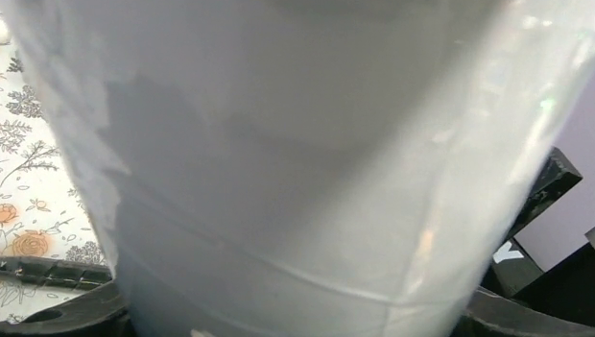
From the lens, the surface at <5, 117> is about 16.8 in away.
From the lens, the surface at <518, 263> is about 25.9 in away.
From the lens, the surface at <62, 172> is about 16.6 in away.
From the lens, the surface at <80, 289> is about 14.1 in away.
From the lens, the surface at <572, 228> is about 26.0 in away.
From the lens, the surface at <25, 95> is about 17.8 in away.
